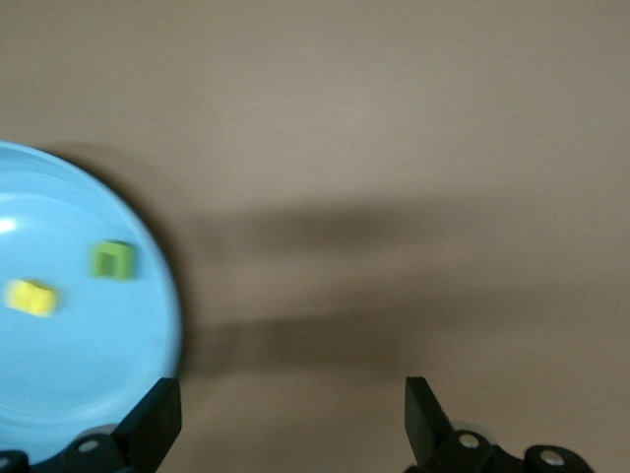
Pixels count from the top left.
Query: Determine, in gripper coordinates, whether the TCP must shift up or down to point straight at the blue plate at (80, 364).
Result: Go down.
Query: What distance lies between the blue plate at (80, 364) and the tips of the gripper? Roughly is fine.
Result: Close to 0.16 m.
